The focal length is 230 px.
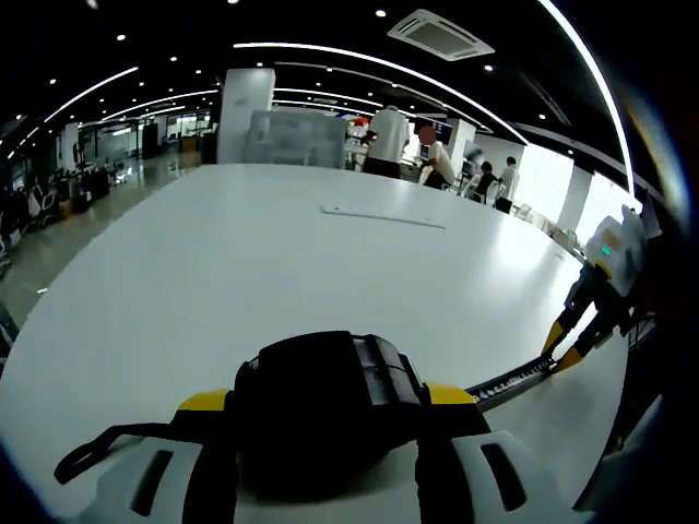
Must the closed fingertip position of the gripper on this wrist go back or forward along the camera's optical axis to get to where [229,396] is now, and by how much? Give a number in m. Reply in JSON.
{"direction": "back", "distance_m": 0.034}

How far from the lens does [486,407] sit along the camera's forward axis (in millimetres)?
140

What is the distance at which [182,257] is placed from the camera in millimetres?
244

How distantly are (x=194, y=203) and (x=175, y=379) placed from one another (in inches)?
15.81

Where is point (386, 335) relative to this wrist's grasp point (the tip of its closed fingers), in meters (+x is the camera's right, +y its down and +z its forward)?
(0.041, -0.007, 0.084)

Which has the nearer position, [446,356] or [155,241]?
[446,356]

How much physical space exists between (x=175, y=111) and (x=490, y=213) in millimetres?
7042

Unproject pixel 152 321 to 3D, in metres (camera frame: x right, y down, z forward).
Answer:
(-0.166, 0.039, 0.158)

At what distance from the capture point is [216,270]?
236mm

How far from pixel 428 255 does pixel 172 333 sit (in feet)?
1.187

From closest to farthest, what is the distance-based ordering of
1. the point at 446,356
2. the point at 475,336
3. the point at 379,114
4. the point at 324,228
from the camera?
the point at 446,356 < the point at 475,336 < the point at 324,228 < the point at 379,114

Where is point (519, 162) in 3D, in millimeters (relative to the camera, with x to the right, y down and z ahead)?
(4837, -3076, 4096)

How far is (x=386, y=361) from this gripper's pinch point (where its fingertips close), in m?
0.049

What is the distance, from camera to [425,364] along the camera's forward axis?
0.583ft

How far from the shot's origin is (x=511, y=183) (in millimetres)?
3182

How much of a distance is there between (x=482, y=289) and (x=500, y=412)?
20.4cm

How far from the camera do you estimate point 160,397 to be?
10.9cm

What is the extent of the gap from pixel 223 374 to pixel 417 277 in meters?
0.250

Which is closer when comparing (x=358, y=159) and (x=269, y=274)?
(x=269, y=274)

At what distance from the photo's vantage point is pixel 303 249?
30.3cm

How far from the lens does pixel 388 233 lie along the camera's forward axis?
40.6 centimetres

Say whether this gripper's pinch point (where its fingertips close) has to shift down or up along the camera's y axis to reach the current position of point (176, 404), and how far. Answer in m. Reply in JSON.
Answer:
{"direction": "down", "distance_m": 0.026}

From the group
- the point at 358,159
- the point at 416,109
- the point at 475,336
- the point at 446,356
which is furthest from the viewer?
the point at 416,109

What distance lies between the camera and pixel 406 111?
17.563ft

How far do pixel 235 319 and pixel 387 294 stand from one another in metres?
0.159

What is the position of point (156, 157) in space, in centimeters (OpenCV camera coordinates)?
(-455.7, -305.9, 394.0)

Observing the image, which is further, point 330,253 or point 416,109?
point 416,109
